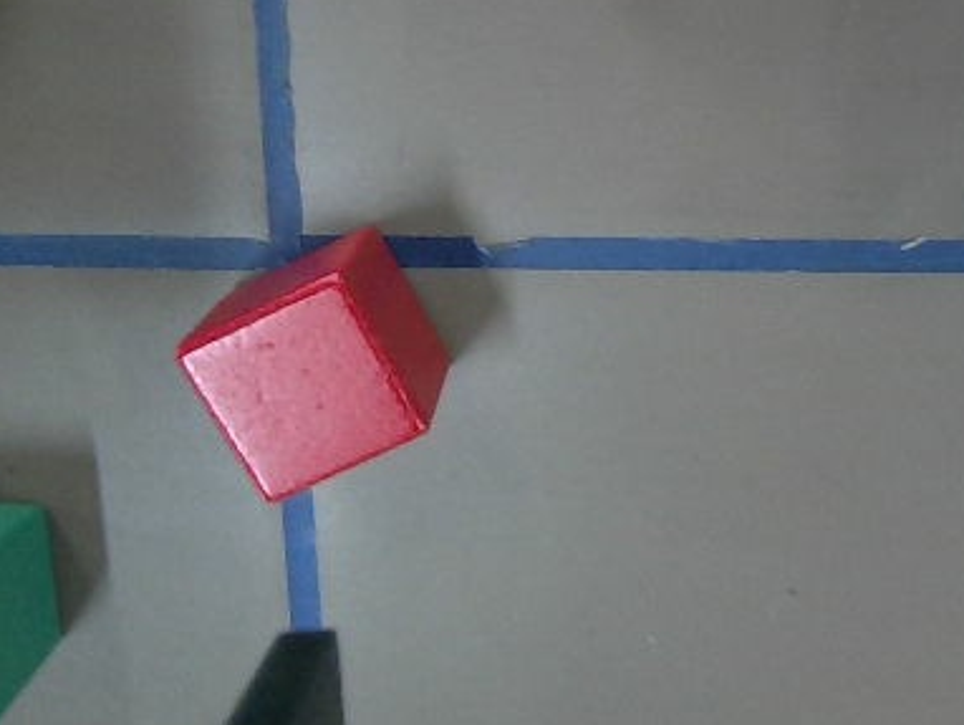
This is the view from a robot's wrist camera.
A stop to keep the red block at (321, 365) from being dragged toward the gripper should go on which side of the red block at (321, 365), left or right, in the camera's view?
Right
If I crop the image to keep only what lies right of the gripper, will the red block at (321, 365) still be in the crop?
No
